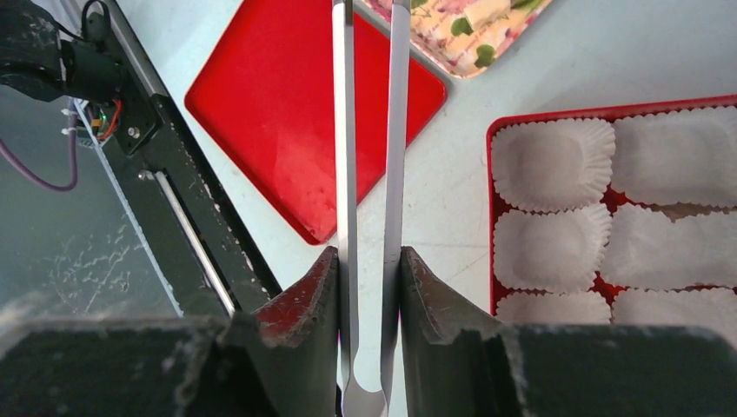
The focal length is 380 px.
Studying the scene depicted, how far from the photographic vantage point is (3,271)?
591 mm

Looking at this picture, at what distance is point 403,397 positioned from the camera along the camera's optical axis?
35.3 cm

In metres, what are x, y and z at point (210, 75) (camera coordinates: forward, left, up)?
(0.434, 0.188, 0.156)

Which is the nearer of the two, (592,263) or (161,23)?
(592,263)

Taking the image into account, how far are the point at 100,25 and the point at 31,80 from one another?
0.16 m

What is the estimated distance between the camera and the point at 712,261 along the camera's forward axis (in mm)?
247

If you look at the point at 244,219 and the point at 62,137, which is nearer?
the point at 244,219

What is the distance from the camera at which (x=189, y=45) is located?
44.8 cm

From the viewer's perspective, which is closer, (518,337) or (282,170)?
(518,337)

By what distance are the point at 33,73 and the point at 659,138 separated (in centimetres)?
57.6

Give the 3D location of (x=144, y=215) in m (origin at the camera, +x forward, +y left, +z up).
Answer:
(0.473, 0.289, -0.009)

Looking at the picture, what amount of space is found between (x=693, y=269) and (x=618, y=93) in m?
0.14

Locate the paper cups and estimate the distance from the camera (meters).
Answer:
(552, 164), 0.302 meters

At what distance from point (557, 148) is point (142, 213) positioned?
1.568 ft

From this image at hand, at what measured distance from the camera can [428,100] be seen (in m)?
0.34

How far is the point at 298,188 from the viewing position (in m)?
0.39

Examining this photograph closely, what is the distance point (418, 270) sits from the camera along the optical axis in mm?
114

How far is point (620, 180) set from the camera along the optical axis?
27.3 cm
